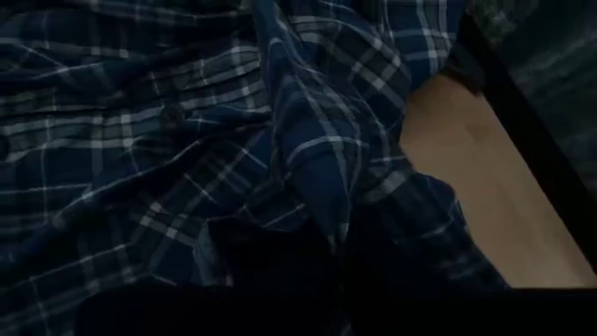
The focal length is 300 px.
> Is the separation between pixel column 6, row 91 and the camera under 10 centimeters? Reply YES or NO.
NO.
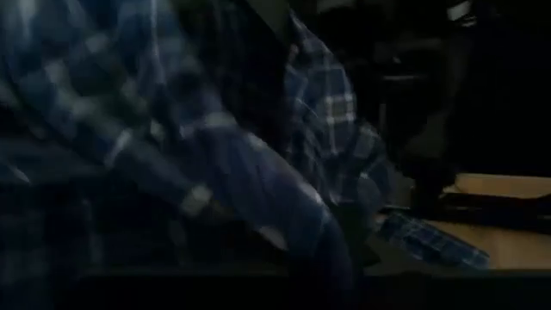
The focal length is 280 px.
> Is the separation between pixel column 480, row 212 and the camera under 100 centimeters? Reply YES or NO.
YES.
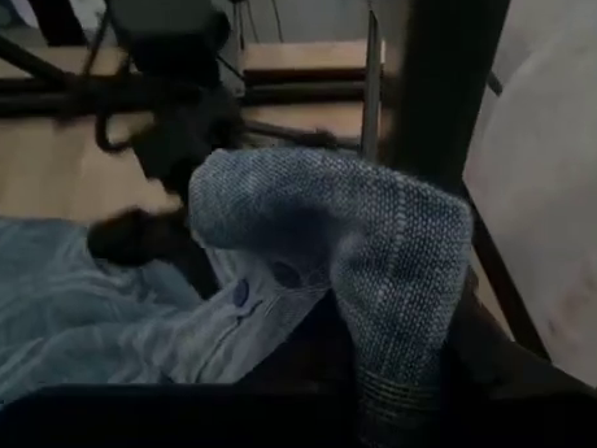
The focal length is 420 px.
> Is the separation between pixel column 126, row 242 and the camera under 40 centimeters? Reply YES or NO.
YES.
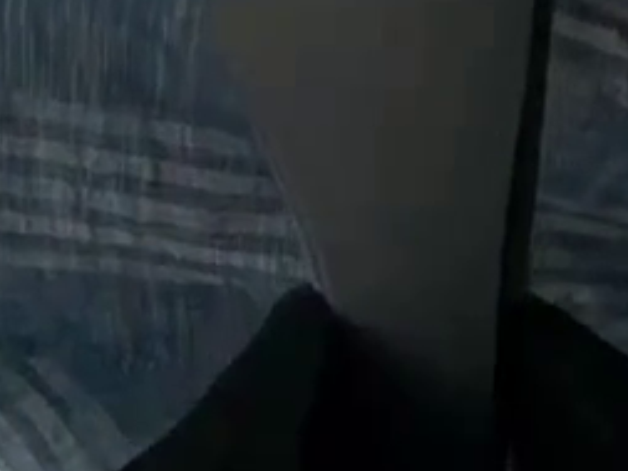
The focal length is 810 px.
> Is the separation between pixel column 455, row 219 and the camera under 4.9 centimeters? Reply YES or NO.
NO.
